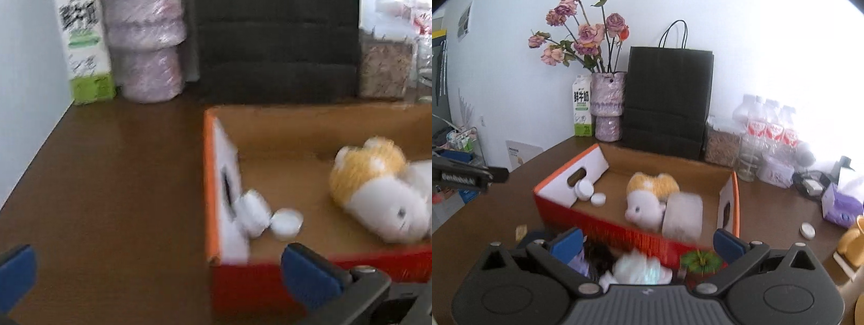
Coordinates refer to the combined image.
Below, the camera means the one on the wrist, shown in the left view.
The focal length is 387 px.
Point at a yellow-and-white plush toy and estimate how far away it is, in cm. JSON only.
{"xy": [378, 186], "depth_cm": 31.6}
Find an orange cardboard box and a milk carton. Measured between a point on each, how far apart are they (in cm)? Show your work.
Orange cardboard box: at (253, 285), depth ≈ 25.2 cm
Milk carton: at (83, 36), depth ≈ 60.4 cm
Gap in the image plane ≈ 33.9 cm
Depth gap = 60.4 - 25.2 = 35.2 cm
Total distance = √(gap in the image plane² + depth gap²) = √(33.9² + 35.2²) = 48.9 cm
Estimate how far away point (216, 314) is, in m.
0.280
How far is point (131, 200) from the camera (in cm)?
42.8
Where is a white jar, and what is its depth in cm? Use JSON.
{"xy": [254, 212], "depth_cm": 33.5}
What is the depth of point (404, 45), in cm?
51.6
